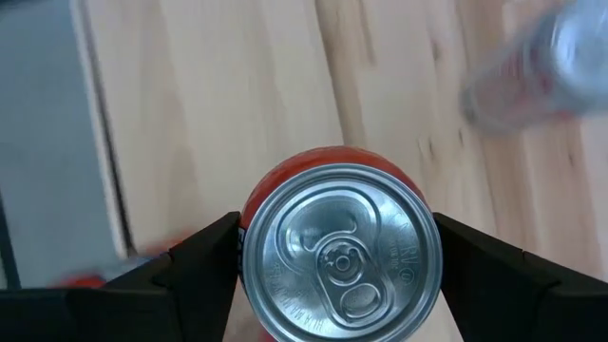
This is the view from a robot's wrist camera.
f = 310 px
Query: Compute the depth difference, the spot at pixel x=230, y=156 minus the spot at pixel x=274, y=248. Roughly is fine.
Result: ~0.16 metres.
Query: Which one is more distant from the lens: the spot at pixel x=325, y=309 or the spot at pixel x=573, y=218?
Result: The spot at pixel x=573, y=218.
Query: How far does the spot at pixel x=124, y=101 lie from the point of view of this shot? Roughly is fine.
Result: ~0.26 metres.
